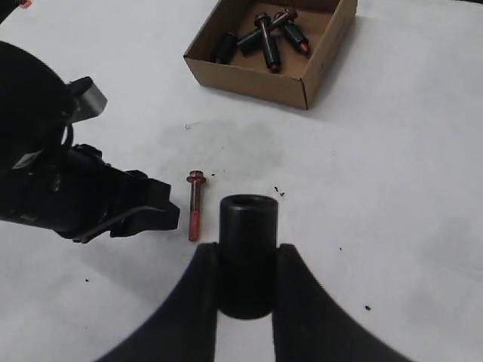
1. how long is the thing, the sleeve
3.5 centimeters.
2. how wide would u say the sleeve is
1.6 centimeters.
3. How far into the scene is the sleeve, counting from the camera?
10.4 centimeters.
